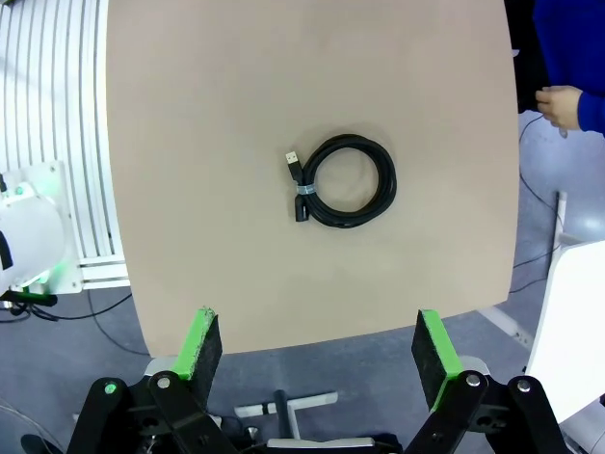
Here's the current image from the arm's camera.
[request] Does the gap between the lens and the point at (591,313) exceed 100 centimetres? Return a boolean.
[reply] False
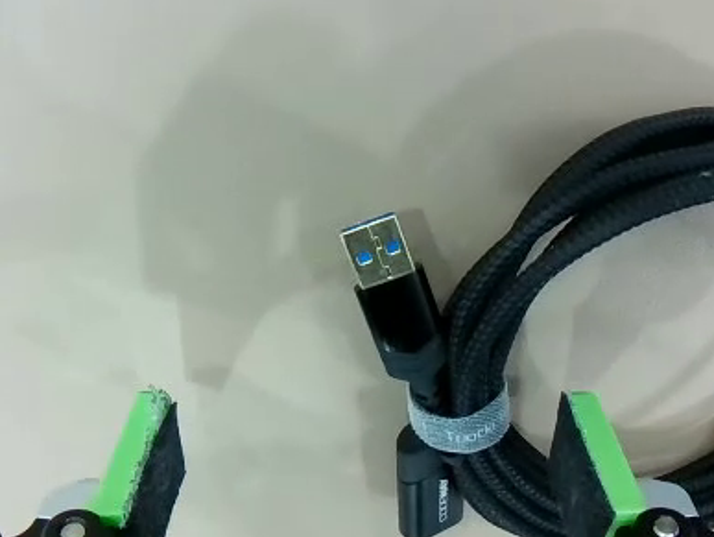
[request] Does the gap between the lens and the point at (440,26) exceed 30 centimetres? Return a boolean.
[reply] False
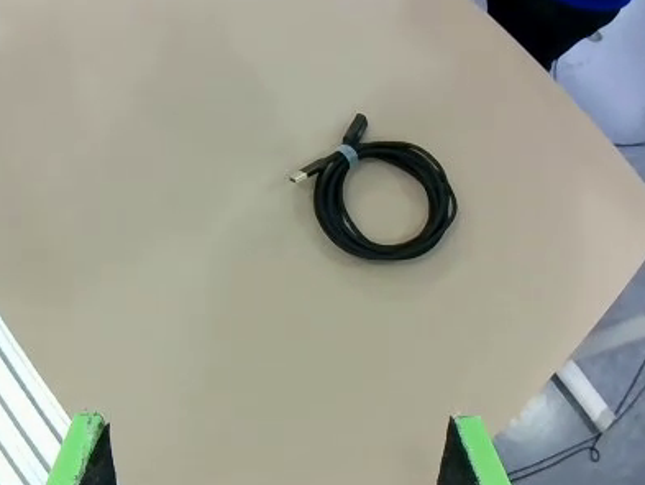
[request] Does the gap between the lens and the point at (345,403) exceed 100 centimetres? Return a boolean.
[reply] False
